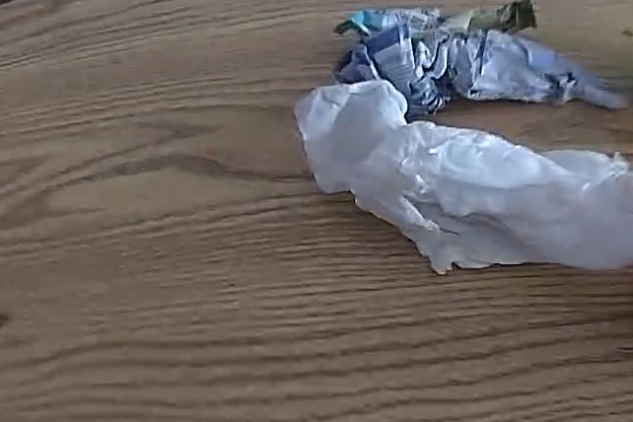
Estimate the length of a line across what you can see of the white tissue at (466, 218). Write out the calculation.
True size ≈ 4.7 cm
Opposite edges: (451, 267), (493, 135)
Size in pixels = √((493 − 451)² + (267 − 135)²) = 139 px
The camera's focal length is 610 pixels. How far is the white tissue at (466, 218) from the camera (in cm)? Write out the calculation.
Distance = focal length × true size ÷ size in pixels = 610 × 4.7 ÷ 139 = 20.6 cm
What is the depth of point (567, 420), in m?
0.17
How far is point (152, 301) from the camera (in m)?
0.20
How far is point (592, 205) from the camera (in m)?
0.18
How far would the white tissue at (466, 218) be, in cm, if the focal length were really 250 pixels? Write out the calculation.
Distance = focal length × true size ÷ size in pixels = 250 × 4.7 ÷ 139 = 8.5 cm
